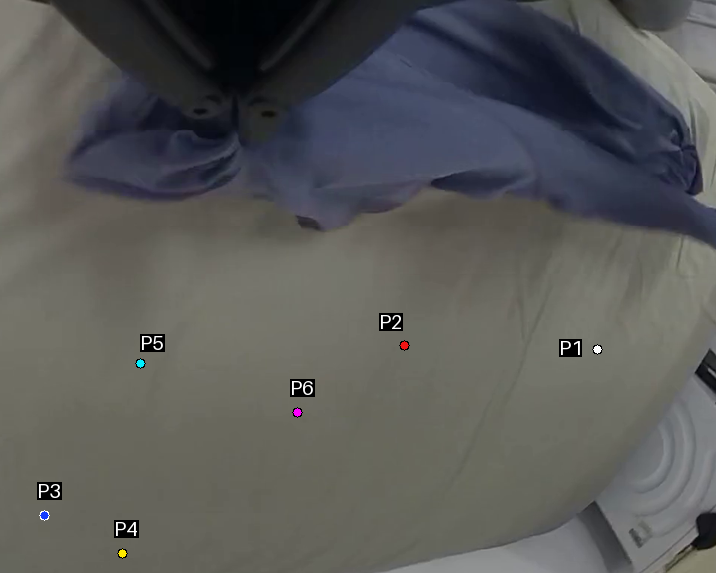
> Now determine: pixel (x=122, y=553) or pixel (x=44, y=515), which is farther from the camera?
pixel (x=122, y=553)
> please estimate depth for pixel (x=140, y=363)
roughly 34 cm
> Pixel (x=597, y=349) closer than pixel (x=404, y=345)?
no
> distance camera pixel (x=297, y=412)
roughly 44 cm
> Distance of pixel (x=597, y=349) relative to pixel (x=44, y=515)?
roughly 85 cm
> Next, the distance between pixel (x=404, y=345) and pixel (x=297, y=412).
roughly 14 cm
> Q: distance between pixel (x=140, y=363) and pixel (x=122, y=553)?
roughly 43 cm
